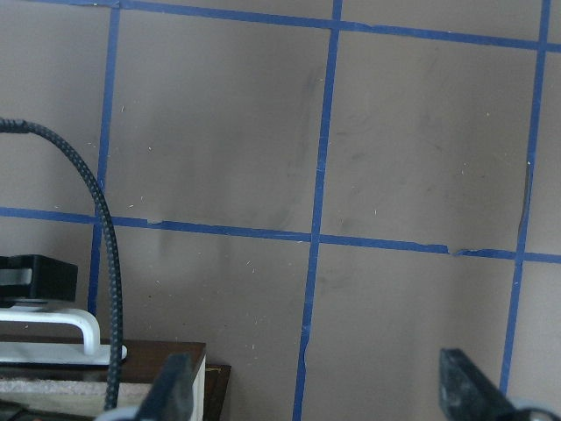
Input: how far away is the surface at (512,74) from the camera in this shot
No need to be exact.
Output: 18 inches.
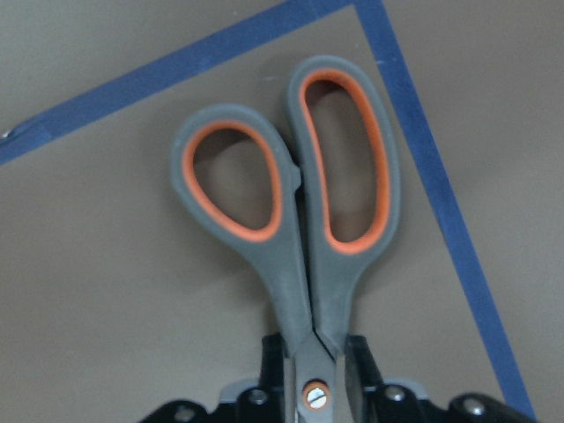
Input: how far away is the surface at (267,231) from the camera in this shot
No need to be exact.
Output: 5 inches.
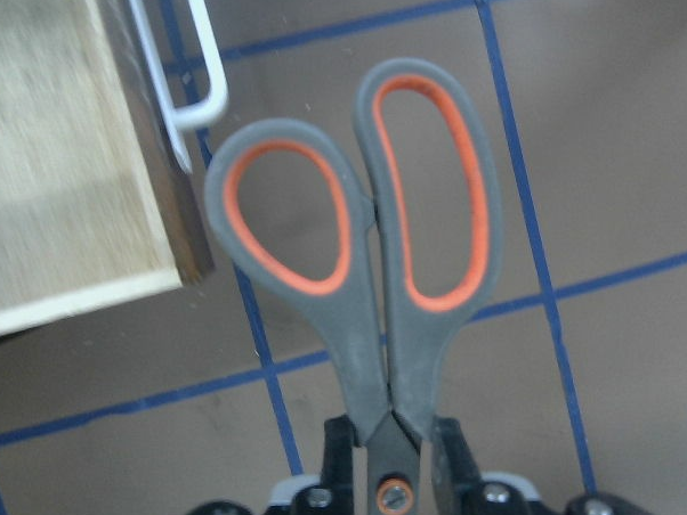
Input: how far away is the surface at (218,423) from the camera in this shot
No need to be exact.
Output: 17 inches.
